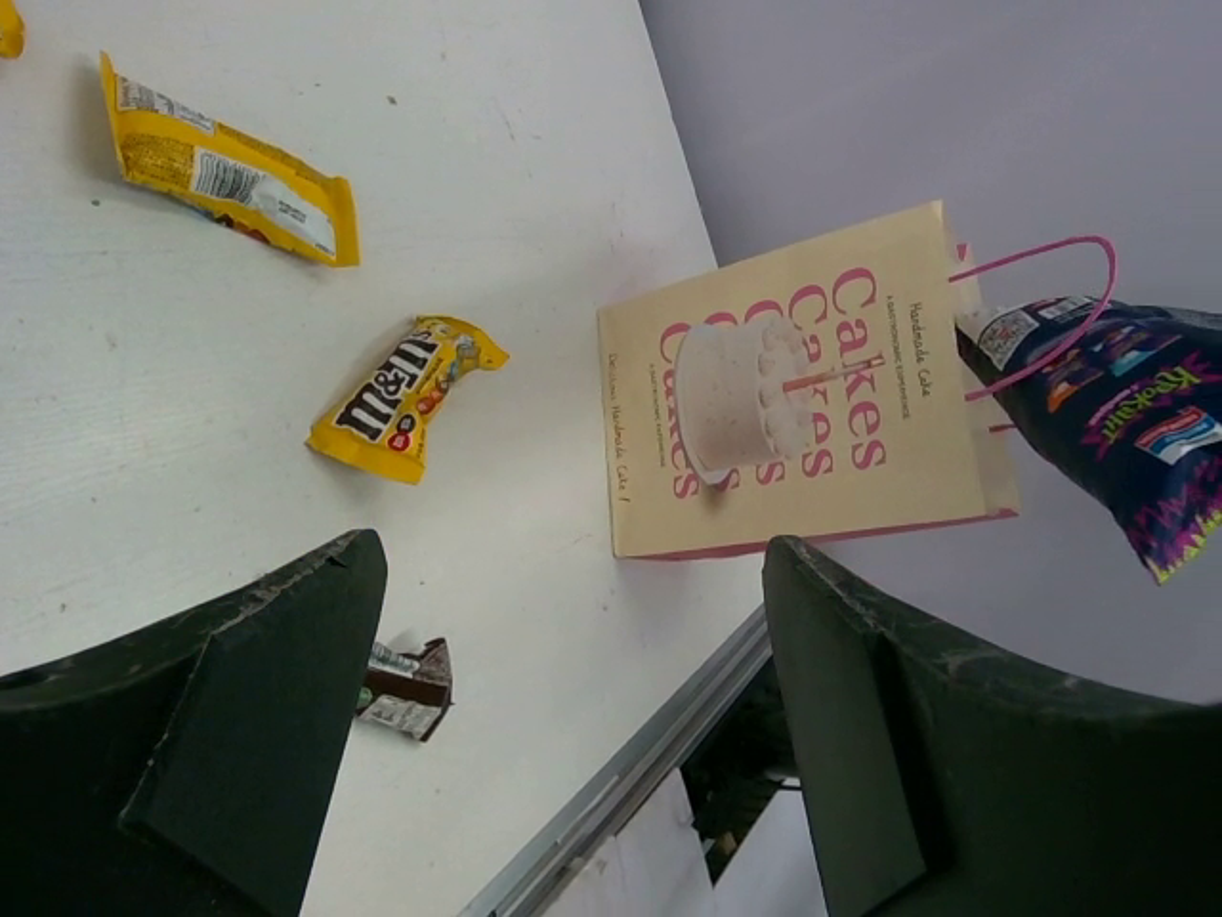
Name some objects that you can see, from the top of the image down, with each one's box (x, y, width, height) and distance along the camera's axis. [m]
1. yellow candy packet: [101, 53, 258, 213], 0.378 m
2. beige paper gift bag: [600, 203, 418, 355], 0.467 m
3. dark purple snack bag: [957, 296, 265, 289], 0.344 m
4. yellow candy packet: [307, 317, 201, 166], 0.411 m
5. brown candy wrapper: [357, 638, 96, 103], 0.395 m

